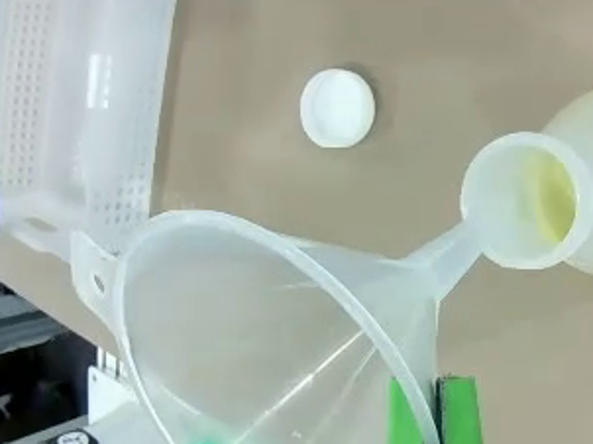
Input: What is the depth value of the spot at pixel column 185, row 173?
Options: 0.582 metres | 0.411 metres
Output: 0.582 metres
Input: How far from the camera would you say the spot at pixel column 126, row 132 is?
Options: 0.149 metres | 0.575 metres | 0.076 metres | 0.293 metres
Output: 0.575 metres
Input: For this image, determine the depth of the spot at pixel column 407, row 401.
Options: 0.072 metres | 0.381 metres | 0.219 metres | 0.126 metres
Output: 0.126 metres
Input: the spot at pixel column 456, row 397 or the spot at pixel column 350, row 346 nearer to camera
Options: the spot at pixel column 350, row 346 | the spot at pixel column 456, row 397
Output: the spot at pixel column 456, row 397
Input: Which is closer to the camera if you compare the spot at pixel column 309, row 342 and the spot at pixel column 242, row 175?
Options: the spot at pixel column 242, row 175 | the spot at pixel column 309, row 342
Output: the spot at pixel column 309, row 342
